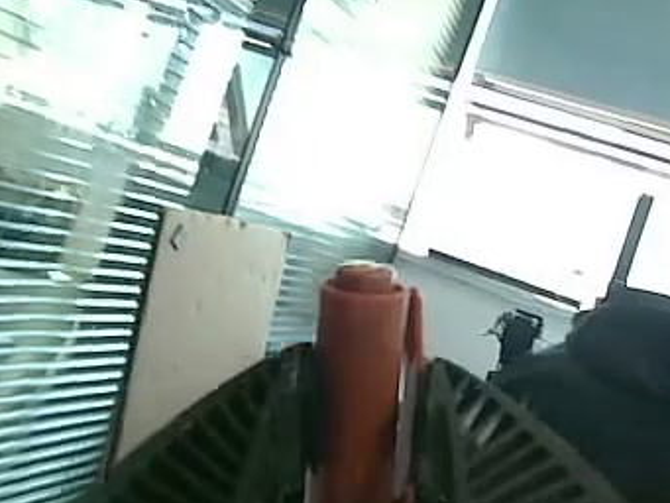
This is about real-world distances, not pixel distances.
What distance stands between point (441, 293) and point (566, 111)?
0.628 meters

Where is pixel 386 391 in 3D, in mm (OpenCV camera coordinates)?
(7, 20, 127)

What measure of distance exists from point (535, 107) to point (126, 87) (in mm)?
1471

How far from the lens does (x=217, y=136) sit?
1475 mm

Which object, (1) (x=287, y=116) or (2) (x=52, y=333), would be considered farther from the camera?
(1) (x=287, y=116)

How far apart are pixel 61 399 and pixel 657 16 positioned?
1778 millimetres

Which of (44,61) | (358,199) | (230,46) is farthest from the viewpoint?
(358,199)

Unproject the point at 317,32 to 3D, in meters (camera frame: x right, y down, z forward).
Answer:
(-0.032, -0.405, 1.632)

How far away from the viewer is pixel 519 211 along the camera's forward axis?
246.7 centimetres

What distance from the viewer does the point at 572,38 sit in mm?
2353

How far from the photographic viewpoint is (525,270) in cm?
245.6

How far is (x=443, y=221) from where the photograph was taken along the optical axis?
2.532 meters

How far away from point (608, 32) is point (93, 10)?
1.572 m

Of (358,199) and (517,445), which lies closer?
(517,445)

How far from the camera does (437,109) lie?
2.215m

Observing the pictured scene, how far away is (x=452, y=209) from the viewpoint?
99.40 inches

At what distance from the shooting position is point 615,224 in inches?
93.72

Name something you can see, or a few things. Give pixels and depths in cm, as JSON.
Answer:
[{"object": "pen", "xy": [358, 447], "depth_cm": 12.8}]
